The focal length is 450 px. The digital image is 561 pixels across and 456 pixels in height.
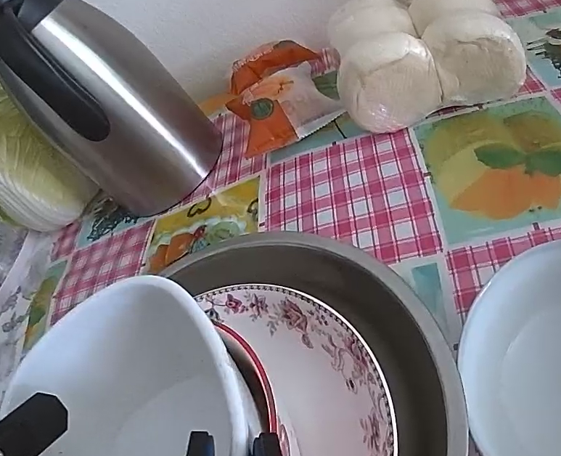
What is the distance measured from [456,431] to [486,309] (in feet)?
0.185

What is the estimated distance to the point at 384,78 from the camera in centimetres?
29.9

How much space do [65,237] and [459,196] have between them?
1.442ft

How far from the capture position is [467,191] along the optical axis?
27.6cm

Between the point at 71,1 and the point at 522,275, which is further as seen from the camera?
the point at 71,1

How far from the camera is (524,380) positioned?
170 millimetres

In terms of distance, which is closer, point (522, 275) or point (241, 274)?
point (522, 275)

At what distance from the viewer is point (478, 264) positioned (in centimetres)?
24.4

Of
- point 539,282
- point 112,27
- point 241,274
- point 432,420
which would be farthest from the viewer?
point 112,27

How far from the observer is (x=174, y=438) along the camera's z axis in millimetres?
154

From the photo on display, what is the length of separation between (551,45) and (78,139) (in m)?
0.430

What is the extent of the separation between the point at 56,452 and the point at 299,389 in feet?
0.401

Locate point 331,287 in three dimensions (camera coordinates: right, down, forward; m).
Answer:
(0.025, 0.029, 0.215)

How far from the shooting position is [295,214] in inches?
13.04

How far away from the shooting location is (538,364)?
17.1cm

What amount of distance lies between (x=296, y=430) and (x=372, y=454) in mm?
50

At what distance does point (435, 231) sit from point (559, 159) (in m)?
0.105

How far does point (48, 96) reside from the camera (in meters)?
0.276

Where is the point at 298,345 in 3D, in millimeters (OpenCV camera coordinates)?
(10, 59, 221)

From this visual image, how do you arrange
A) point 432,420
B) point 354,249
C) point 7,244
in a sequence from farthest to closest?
point 7,244
point 354,249
point 432,420

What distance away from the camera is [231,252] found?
0.256m

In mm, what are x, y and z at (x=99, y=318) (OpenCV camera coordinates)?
(-72, 35, 165)

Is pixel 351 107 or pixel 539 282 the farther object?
pixel 351 107
